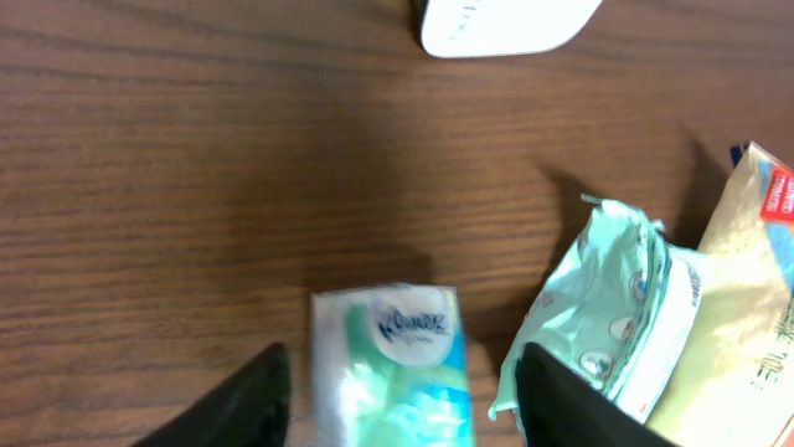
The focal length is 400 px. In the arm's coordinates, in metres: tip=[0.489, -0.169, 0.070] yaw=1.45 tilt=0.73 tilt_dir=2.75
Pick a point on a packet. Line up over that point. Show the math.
Packet: pixel (392, 401)
Spot straight below the gripper: (366, 353)
Offset right in the picture ~ 0.009 m
Offset up in the picture ~ -0.016 m
Picture right, in the arm's axes = (cos(yaw), sin(yaw)) = (cos(1.45), sin(1.45)) = (0.121, 0.993)
Picture up, in the arm's axes = (-sin(yaw), cos(yaw)) = (-0.993, 0.121)
Move = offset right * picture right + offset up * picture up = 0.009 * (0.121, 0.993) + (-0.016) * (-0.993, 0.121) = (0.017, 0.007) m
Target = tip + move = (0.489, -0.169) + (0.017, 0.007) = (0.506, -0.162) m
Distance to move = sqrt(0.017**2 + 0.007**2) = 0.018 m
Lined up before the move (within 0.02 m)? 0.018 < 0.02, so yes
